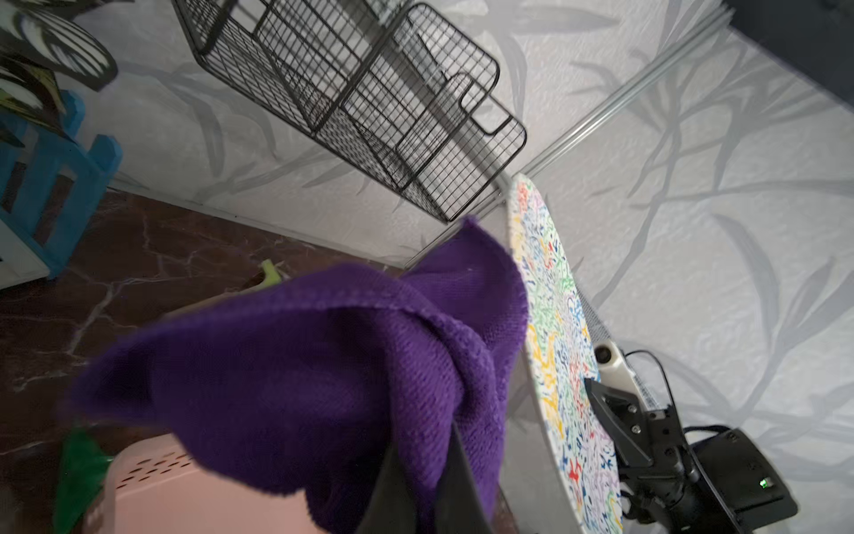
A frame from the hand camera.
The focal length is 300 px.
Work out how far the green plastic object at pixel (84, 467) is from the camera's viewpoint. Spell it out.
twenty-four centimetres
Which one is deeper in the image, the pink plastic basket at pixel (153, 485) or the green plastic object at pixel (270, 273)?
the green plastic object
